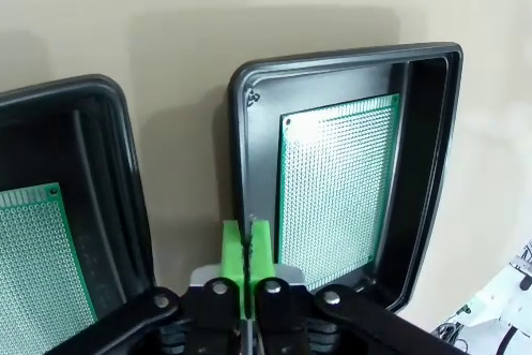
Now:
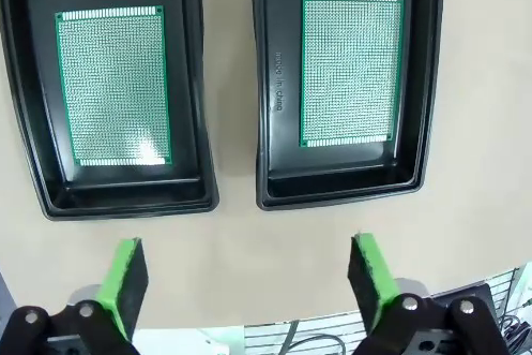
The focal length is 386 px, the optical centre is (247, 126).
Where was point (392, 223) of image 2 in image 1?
hidden
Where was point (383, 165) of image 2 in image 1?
[363, 289]
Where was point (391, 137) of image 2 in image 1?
[372, 257]
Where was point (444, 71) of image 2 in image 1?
hidden
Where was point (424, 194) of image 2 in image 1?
hidden
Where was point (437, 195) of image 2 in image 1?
hidden
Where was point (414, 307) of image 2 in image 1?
on the gripper
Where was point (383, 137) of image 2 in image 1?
[365, 261]
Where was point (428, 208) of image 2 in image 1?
hidden
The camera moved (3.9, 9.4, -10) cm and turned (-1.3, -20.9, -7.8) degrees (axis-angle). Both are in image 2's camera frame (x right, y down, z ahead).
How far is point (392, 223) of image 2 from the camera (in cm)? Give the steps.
Same point in image 1: hidden, so can't triangulate
Estimated depth ~ 34.6 cm
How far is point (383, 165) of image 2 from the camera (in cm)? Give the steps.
Same point in image 1: (363, 289)
Lens distortion: too large to triangulate
Estimated depth ~ 31.4 cm
